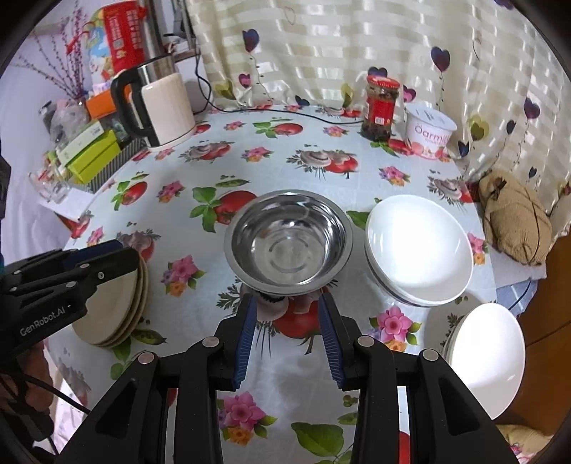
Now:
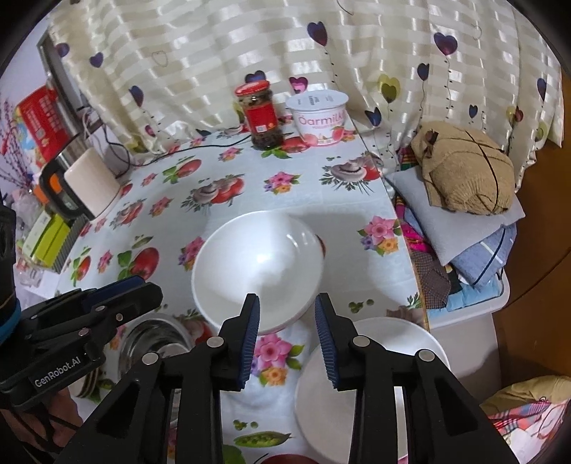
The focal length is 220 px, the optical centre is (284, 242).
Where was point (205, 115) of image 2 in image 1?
[311, 86]
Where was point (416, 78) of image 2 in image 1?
[503, 130]
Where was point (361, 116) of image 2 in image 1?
[452, 143]
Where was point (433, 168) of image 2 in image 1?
[495, 210]
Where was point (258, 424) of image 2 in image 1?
hidden
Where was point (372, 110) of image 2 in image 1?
[465, 142]
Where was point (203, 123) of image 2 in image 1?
[307, 93]
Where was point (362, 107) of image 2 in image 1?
[458, 137]
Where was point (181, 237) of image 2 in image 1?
hidden
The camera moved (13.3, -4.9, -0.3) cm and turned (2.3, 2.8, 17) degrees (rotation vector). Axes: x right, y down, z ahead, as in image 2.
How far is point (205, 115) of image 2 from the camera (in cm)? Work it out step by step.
In image 1: (311, 86)
Lens distortion: too large to triangulate
Depth by eye ≈ 46.1 cm
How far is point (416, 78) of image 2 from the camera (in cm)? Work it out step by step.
In image 1: (503, 130)
Lens distortion: too large to triangulate
Depth by eye ≈ 30.9 cm
